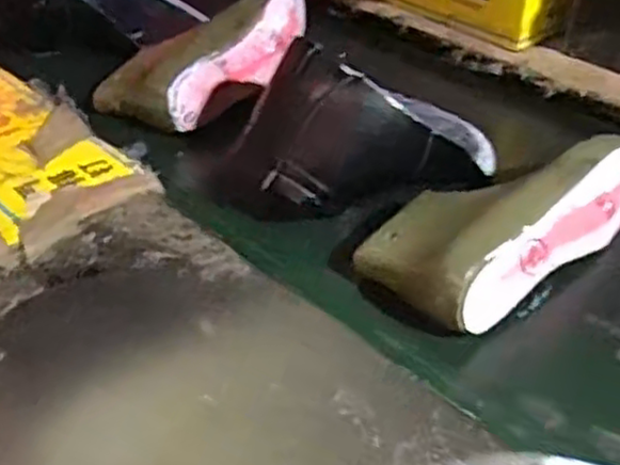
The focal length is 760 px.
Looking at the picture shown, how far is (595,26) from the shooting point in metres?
0.826

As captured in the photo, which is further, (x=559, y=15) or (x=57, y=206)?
(x=559, y=15)

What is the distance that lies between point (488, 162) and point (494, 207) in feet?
0.609

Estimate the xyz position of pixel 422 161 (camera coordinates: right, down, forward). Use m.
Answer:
(0.091, -0.058, 0.618)

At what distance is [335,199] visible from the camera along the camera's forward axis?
61.8cm

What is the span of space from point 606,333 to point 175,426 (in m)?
0.316

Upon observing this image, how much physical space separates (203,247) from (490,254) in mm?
211

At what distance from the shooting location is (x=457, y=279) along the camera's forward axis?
0.514m

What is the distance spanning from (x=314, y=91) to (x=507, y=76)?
35.0 centimetres

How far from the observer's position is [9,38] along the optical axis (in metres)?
0.824

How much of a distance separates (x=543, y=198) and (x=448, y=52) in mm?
400

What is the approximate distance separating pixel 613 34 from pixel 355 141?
0.392m

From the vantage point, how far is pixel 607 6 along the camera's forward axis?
0.800 meters

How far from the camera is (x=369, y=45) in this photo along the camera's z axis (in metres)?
0.999

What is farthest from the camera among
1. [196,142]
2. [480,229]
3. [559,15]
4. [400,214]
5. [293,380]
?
[559,15]

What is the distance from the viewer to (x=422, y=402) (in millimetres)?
464

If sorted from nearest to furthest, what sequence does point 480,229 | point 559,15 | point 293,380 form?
1. point 293,380
2. point 480,229
3. point 559,15

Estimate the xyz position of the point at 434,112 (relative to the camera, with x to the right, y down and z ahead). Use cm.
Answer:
(12.9, -12.4, 78.3)

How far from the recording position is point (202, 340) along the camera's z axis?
49.5 cm

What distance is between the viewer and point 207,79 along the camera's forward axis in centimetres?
75.6

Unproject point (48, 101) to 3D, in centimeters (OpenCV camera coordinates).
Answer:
(-24.7, -12.4, 73.3)

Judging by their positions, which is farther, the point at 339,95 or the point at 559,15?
the point at 559,15

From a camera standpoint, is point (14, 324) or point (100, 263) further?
point (100, 263)
